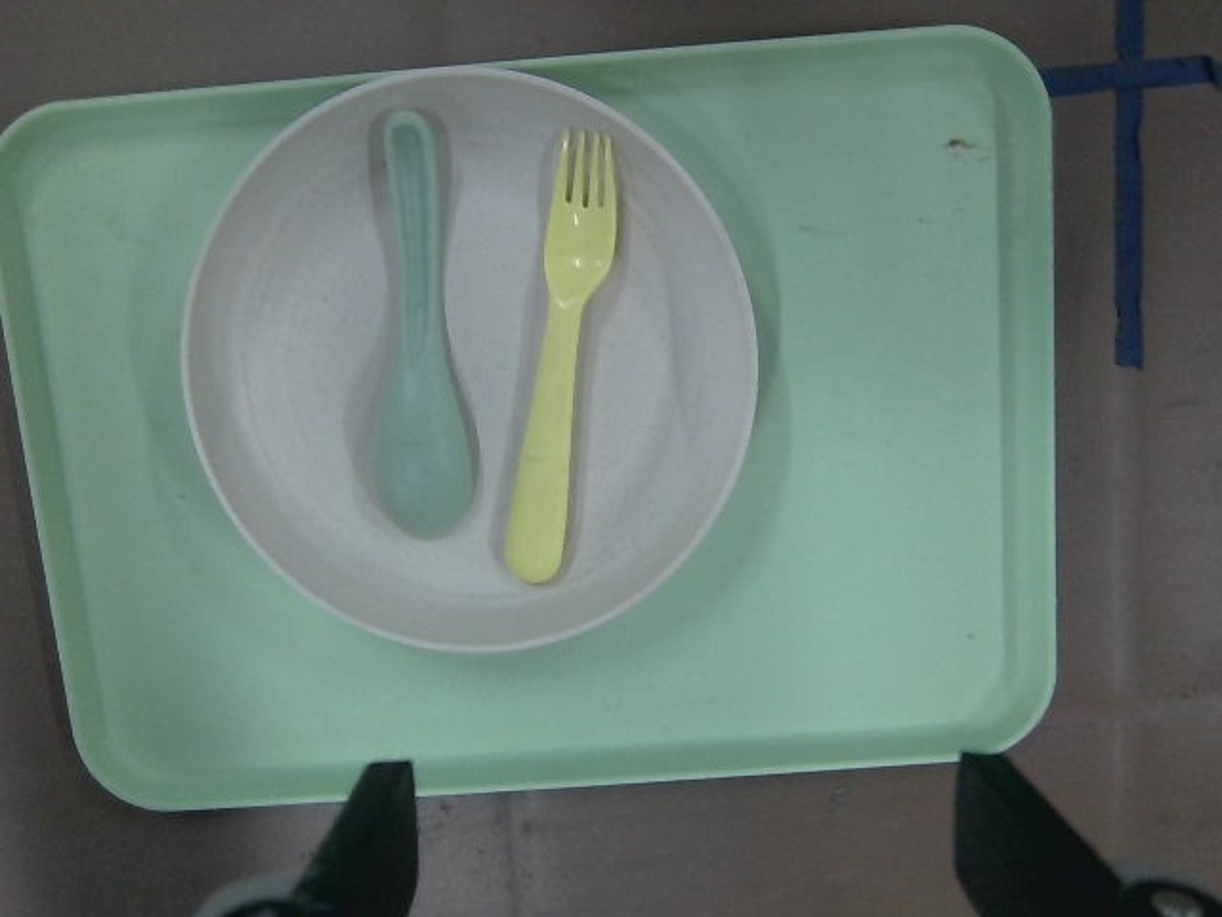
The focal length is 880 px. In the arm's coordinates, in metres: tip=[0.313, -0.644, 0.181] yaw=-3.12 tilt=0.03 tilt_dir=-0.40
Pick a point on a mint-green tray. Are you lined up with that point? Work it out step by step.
Mint-green tray: pixel (860, 619)
Going straight down, the gripper lands at: (660, 584)
Gap right in the picture ≈ 0.078 m
Gap up in the picture ≈ -0.020 m
Picture right, in the arm's axes = (cos(yaw), sin(yaw)) = (cos(-3.12), sin(-3.12)) = (-1.000, -0.022)
Picture up, in the arm's axes = (-sin(yaw), cos(yaw)) = (0.022, -1.000)
Move = gap right * picture right + gap up * picture up = 0.078 * (-1.000, -0.022) + (-0.020) * (0.022, -1.000) = (-0.078, 0.018) m
New position = tip + move = (0.313, -0.644) + (-0.078, 0.018) = (0.235, -0.626) m
Distance to move = sqrt((-0.078)^2 + 0.018^2) = 0.080 m
Lined up (within 0.02 m)? 0.080 >= 0.02, so no
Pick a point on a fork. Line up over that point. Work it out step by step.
Fork: pixel (579, 247)
Going straight down, the gripper lands at: (660, 584)
Gap right in the picture ≈ -0.026 m
Gap up in the picture ≈ 0.121 m
Picture right, in the arm's axes = (cos(yaw), sin(yaw)) = (cos(-3.12), sin(-3.12)) = (-1.000, -0.022)
Picture up, in the arm's axes = (-sin(yaw), cos(yaw)) = (0.022, -1.000)
Move = gap right * picture right + gap up * picture up = -0.026 * (-1.000, -0.022) + 0.121 * (0.022, -1.000) = (0.029, -0.120) m
New position = tip + move = (0.313, -0.644) + (0.029, -0.120) = (0.342, -0.764) m
Distance to move = sqrt(0.029^2 + (-0.120)^2) = 0.123 m
Lined up before moving (within 0.02 m)? 0.123 >= 0.02, so no
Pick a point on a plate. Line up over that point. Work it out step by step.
Plate: pixel (287, 335)
Going straight down, the gripper lands at: (660, 584)
Gap right in the picture ≈ -0.135 m
Gap up in the picture ≈ 0.092 m
Picture right, in the arm's axes = (cos(yaw), sin(yaw)) = (cos(-3.12), sin(-3.12)) = (-1.000, -0.022)
Picture up, in the arm's axes = (-sin(yaw), cos(yaw)) = (0.022, -1.000)
Move = gap right * picture right + gap up * picture up = -0.135 * (-1.000, -0.022) + 0.092 * (0.022, -1.000) = (0.137, -0.089) m
New position = tip + move = (0.313, -0.644) + (0.137, -0.089) = (0.450, -0.733) m
Distance to move = sqrt(0.137^2 + (-0.089)^2) = 0.163 m
Lined up before moving (within 0.02 m)? 0.163 >= 0.02, so no
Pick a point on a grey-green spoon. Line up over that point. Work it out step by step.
Grey-green spoon: pixel (422, 440)
Going straight down, the gripper lands at: (660, 584)
Gap right in the picture ≈ -0.087 m
Gap up in the picture ≈ 0.053 m
Picture right, in the arm's axes = (cos(yaw), sin(yaw)) = (cos(-3.12), sin(-3.12)) = (-1.000, -0.022)
Picture up, in the arm's axes = (-sin(yaw), cos(yaw)) = (0.022, -1.000)
Move = gap right * picture right + gap up * picture up = -0.087 * (-1.000, -0.022) + 0.053 * (0.022, -1.000) = (0.088, -0.051) m
New position = tip + move = (0.313, -0.644) + (0.088, -0.051) = (0.401, -0.695) m
Distance to move = sqrt(0.088^2 + (-0.051)^2) = 0.102 m
Lined up before moving (within 0.02 m)? 0.102 >= 0.02, so no
